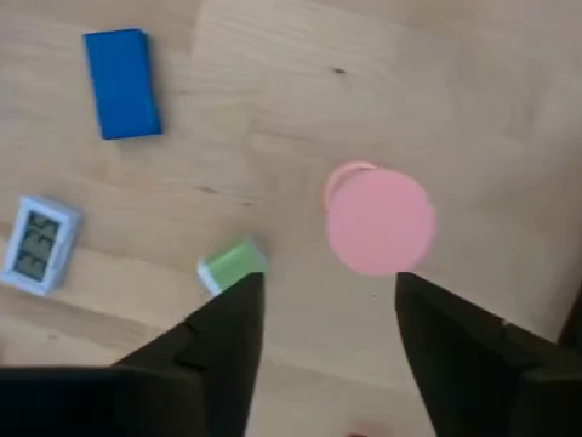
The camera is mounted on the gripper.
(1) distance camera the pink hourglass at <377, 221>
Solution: 151 mm.
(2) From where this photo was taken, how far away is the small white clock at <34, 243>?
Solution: 244 mm.
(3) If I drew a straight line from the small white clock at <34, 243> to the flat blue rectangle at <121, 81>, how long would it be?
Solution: 117 mm.
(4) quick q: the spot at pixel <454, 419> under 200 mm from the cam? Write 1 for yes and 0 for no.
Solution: 1
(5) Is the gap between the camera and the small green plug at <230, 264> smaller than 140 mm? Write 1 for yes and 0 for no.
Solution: 0
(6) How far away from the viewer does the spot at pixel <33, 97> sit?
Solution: 237 mm.
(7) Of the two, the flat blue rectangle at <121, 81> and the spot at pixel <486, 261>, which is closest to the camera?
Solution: The flat blue rectangle at <121, 81>.
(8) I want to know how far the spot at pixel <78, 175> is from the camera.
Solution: 246 mm.
